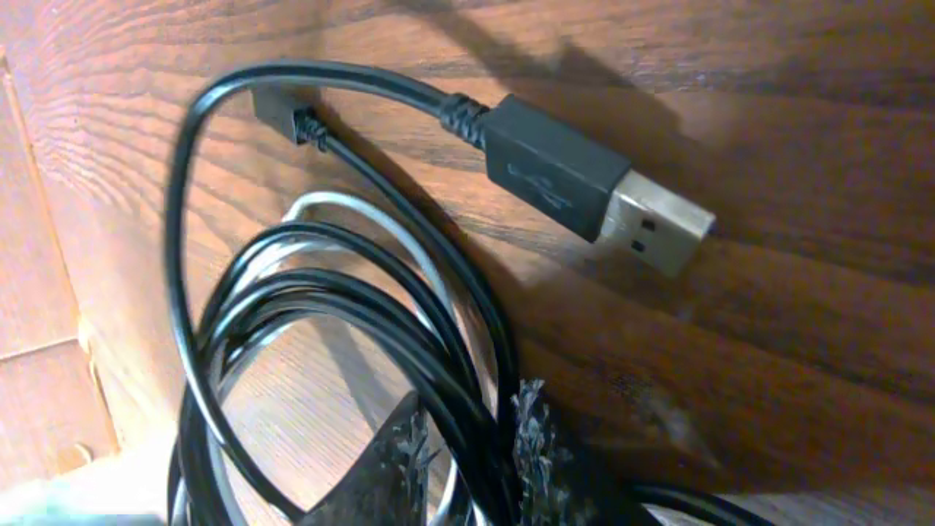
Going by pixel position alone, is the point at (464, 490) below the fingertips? Yes.
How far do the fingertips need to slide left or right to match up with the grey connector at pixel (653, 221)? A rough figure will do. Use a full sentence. Measured sideways from the fingers, the position of the grey connector at pixel (653, 221) is 3 cm right.
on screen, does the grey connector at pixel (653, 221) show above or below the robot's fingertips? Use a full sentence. In the picture, the grey connector at pixel (653, 221) is above the robot's fingertips.
